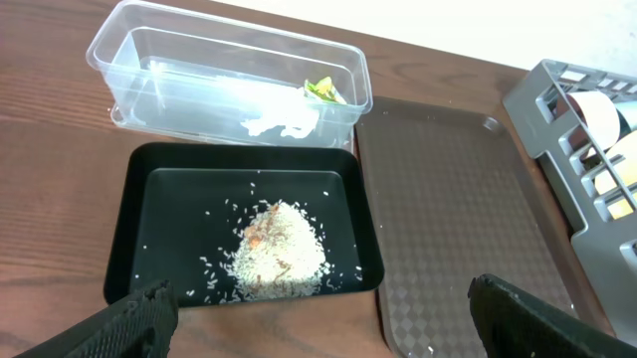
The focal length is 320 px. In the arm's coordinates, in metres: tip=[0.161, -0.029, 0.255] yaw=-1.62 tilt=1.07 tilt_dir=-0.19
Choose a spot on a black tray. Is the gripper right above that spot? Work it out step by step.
Black tray: at (177, 219)
Where the gripper would land: below the image
Gap right in the image ≈ -0.097 m
Gap up in the image ≈ 0.142 m
Image right, in the arm's axes = (cos(yaw), sin(yaw)) = (cos(-1.62), sin(-1.62)) = (-0.049, -0.999)
Image up, in the arm's axes = (-sin(yaw), cos(yaw)) = (0.999, -0.049)
Move = gap right × image right + gap up × image up = -0.097 × (-0.049, -0.999) + 0.142 × (0.999, -0.049) = (0.147, 0.090) m
Target = tip + move = (0.161, -0.029) + (0.147, 0.090) = (0.308, 0.061) m
Length of the move = √(0.147² + 0.090²) = 0.172 m
Lined up (within 0.02 m)? 0.172 ≥ 0.02, so no
